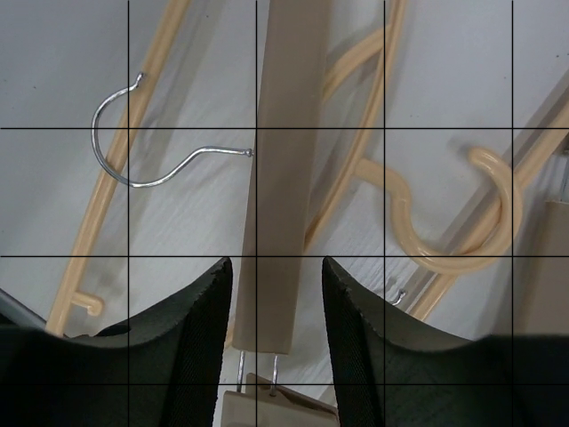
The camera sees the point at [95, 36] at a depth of 7.1 in.
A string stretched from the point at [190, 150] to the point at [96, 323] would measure 4.4 in.
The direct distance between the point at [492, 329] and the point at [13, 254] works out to 10.7 in.
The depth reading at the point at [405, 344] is 2.5 in.
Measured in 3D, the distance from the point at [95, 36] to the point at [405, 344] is 8.1 in.
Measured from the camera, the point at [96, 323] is 7.8 in away.
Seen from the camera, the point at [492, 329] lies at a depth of 7.7 in.
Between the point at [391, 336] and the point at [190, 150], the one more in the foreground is the point at [391, 336].
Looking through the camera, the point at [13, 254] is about 7.6 in away.
